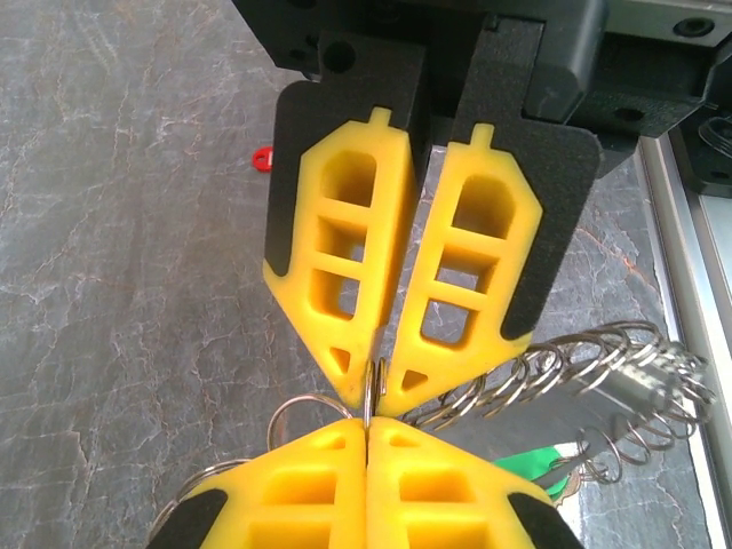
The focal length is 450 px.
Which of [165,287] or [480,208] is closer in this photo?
[480,208]

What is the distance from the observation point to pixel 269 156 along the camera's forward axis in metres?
0.306

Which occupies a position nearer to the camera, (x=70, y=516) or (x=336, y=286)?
(x=336, y=286)

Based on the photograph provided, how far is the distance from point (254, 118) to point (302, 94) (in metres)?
0.266

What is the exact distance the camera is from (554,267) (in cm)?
8.1

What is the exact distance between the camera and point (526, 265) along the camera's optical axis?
8.2 centimetres

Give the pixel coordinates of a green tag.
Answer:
(532, 468)

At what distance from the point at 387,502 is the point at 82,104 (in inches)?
15.01

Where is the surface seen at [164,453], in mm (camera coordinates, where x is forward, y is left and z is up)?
(203, 89, -81)

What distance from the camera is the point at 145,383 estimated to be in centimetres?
22.0

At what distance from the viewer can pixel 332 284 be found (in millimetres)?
102

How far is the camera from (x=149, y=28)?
1.290ft

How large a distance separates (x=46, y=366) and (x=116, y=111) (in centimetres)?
20.0

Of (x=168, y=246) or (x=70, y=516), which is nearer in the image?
(x=70, y=516)

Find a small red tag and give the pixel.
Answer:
(263,157)

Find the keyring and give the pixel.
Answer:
[596, 378]

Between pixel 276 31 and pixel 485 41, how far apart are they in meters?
0.048

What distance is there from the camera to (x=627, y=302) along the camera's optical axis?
24.9 centimetres

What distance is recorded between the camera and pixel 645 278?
25.8 cm

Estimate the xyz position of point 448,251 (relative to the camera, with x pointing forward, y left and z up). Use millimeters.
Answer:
(88, -17, 5)
